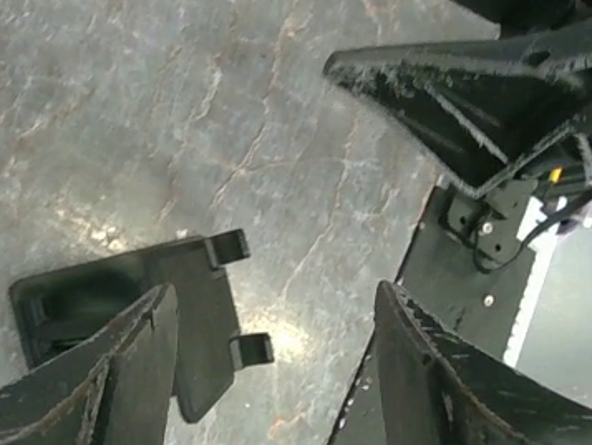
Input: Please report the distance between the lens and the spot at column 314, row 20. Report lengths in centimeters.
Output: 44.7 cm.
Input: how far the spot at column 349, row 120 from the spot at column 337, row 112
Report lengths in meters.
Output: 0.011 m.
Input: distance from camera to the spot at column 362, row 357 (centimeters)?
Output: 44.0 cm.
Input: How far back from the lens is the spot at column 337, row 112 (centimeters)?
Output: 44.9 cm.
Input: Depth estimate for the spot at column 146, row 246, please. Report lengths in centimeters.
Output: 37.3 cm.
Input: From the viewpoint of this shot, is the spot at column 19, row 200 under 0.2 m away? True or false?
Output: False.
